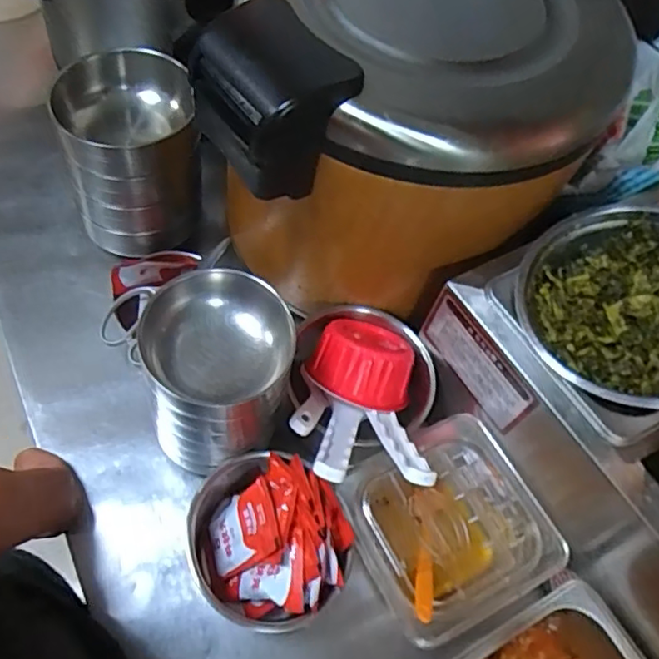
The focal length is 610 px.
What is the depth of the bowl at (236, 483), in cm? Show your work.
Edge pixels: (229, 460), (283, 634)
True span ≈ 17.8 cm
Span in the image = √((283 - 229)² + (634 - 460)²) = 182 px
Distance = focal length × true span / span in the image = 610 × 17.8 / 182 = 59.7 cm
